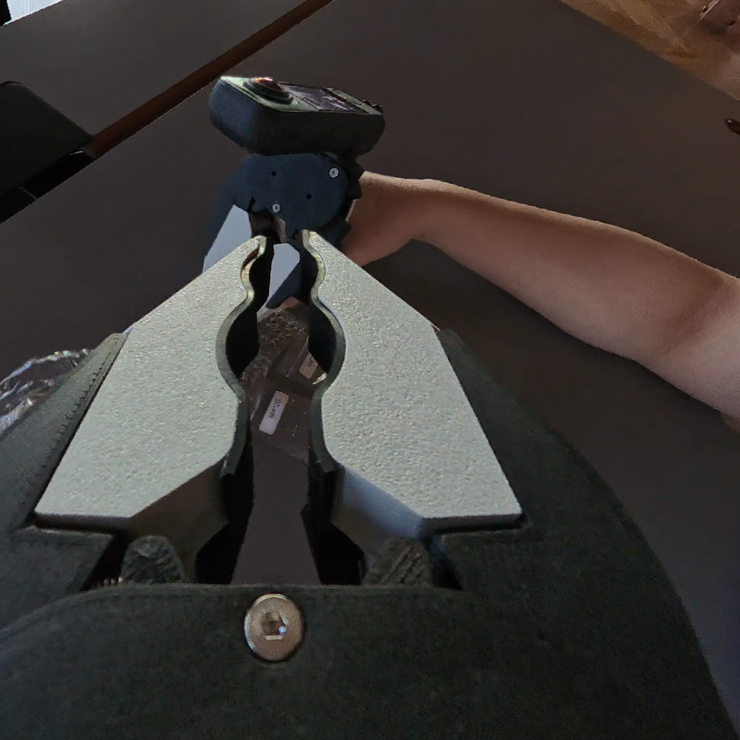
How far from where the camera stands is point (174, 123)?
0.392 m

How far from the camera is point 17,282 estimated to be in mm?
298

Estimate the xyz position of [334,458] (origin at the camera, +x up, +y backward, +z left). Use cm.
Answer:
(-1.2, -7.5, 0.6)

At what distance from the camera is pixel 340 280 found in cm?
10.9

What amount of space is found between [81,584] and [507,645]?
0.153 ft

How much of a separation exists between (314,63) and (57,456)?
1.780ft

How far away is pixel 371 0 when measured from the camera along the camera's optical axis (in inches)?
22.29

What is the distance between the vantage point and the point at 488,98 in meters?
0.559

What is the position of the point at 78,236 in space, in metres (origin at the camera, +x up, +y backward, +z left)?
(0.099, -0.324, 0.217)

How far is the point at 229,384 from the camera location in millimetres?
83

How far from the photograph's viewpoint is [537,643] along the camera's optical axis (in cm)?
5.8

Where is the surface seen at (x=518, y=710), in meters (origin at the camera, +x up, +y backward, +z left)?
(-0.029, -0.053, -0.012)

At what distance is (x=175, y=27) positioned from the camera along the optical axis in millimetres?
434

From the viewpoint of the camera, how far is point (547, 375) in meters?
0.434
